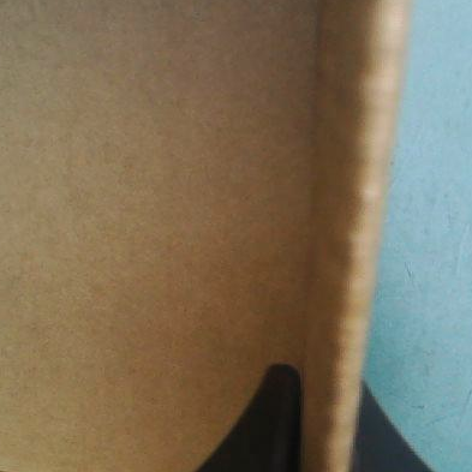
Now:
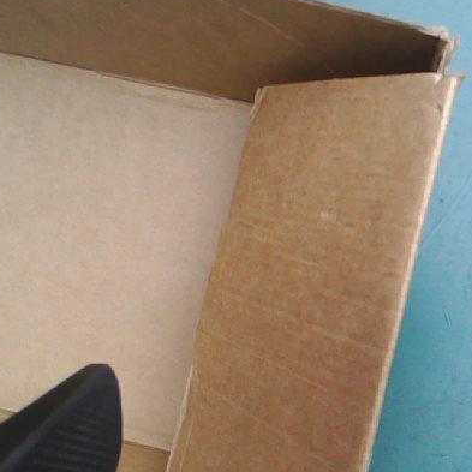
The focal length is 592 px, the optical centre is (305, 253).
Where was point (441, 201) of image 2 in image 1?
[392, 163]
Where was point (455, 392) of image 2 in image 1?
[427, 343]
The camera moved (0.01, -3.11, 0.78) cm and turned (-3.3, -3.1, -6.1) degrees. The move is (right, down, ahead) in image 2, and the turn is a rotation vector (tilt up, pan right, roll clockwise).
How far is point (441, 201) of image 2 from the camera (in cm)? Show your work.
Same point in image 1: (392, 163)
Lens distortion: small
Without the rotation = (392, 163) rotated by (3.3, 3.1, 6.1) degrees = (437, 138)
Disparity in y = 138 − 201 = -63 px
Pixels from centre = 138 − 253 = -115 px
Depth = (focal length × move down − pixels from centre × move ahead) ÷ disparity = (592 × (-3.11) − (-115) × 0.78) ÷ (-63) = (-1841.12 − (-89.7)) ÷ (-63) = -1751.42 ÷ (-63) = 27.8 cm
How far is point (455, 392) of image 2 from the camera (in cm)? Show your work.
Same point in image 1: (427, 343)
Lens distortion: small
Without the rotation = (427, 343) rotated by (3.3, 3.1, 6.1) degrees = (451, 324)
Disparity in y = 324 − 392 = -68 px
Pixels from centre = 324 − 253 = 71 px
Depth = (focal length × move down − pixels from centre × move ahead) ÷ disparity = (592 × (-3.11) − 71 × 0.78) ÷ (-68) = (-1841.12 − 55.38) ÷ (-68) = -1896.5 ÷ (-68) = 27.9 cm
